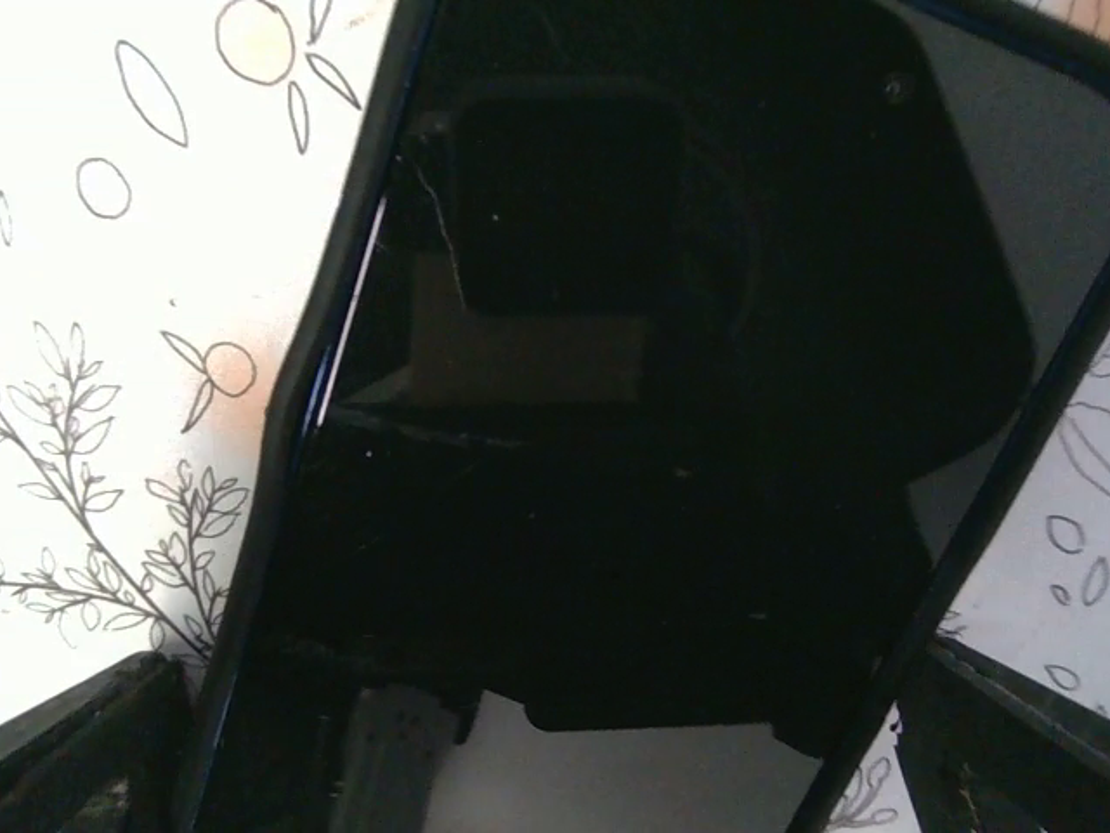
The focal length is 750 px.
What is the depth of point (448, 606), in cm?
9.0
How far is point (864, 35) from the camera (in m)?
0.074
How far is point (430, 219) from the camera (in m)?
0.079
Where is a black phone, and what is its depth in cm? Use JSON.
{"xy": [736, 252], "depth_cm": 8.0}
